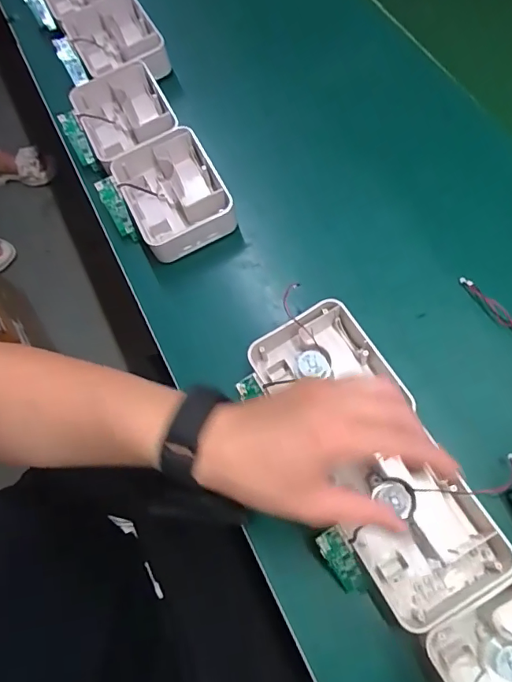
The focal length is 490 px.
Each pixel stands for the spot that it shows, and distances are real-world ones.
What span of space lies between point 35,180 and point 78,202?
144mm

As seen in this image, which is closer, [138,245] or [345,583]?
[345,583]

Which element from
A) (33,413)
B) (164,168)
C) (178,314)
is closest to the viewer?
(33,413)

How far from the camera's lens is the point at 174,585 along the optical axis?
18.97 inches

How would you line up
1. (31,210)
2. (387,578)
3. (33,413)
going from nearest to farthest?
(33,413) < (387,578) < (31,210)

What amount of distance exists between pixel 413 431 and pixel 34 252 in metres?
1.55

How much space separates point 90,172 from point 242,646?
1.768 ft

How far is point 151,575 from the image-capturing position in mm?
484

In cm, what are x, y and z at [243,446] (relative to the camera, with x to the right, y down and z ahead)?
(-0.8, 6.3, 29.5)

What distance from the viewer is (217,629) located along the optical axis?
465 mm

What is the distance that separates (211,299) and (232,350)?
8.4 cm

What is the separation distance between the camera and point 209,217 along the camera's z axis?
1.629 feet

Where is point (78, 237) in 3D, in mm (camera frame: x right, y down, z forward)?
(-564, -329, 1562)

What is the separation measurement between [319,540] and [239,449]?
0.427ft

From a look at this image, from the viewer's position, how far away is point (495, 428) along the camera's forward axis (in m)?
0.48

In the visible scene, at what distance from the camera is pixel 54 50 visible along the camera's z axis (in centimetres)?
62.4

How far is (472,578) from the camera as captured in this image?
38.2 cm

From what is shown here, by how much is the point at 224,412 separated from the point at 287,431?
4.8cm

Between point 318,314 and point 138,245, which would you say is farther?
point 138,245

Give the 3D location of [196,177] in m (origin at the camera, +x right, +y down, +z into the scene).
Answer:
(-0.071, -0.196, 0.592)

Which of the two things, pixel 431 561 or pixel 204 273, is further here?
pixel 204 273

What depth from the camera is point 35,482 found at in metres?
0.46

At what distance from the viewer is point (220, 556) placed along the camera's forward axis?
489mm
